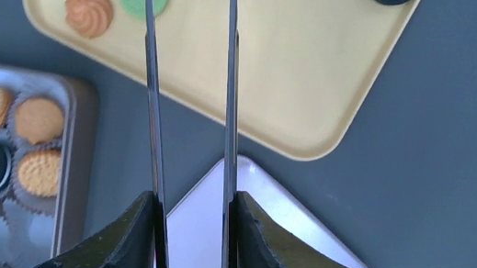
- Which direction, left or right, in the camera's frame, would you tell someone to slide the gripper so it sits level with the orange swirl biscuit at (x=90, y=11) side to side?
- Left.
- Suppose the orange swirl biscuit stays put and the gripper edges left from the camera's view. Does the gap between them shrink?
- Yes.
